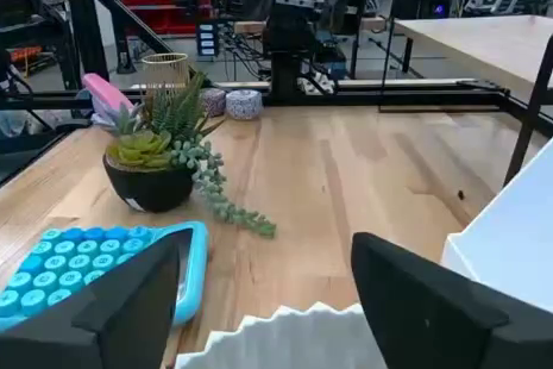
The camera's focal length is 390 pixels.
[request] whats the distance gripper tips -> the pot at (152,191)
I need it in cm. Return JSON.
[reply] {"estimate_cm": 29.5}
